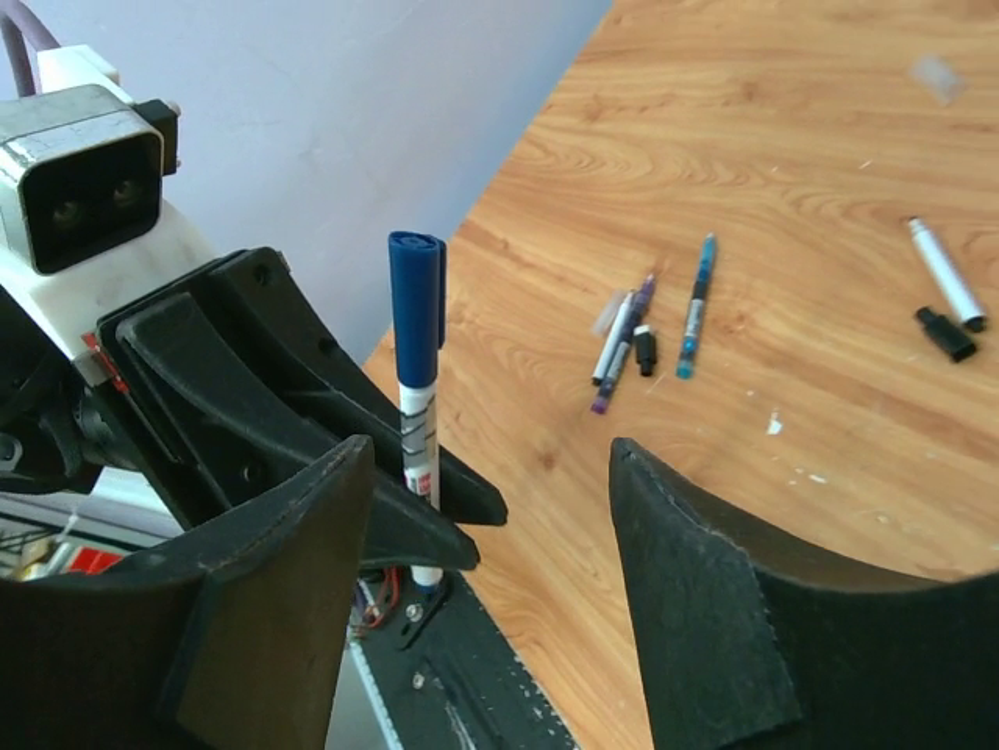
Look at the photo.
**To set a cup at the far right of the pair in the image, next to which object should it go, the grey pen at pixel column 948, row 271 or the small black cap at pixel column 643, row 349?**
the grey pen

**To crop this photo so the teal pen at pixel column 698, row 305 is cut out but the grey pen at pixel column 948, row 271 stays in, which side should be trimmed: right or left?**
left

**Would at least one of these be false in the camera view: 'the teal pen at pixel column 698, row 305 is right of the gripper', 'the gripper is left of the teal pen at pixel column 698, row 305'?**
no

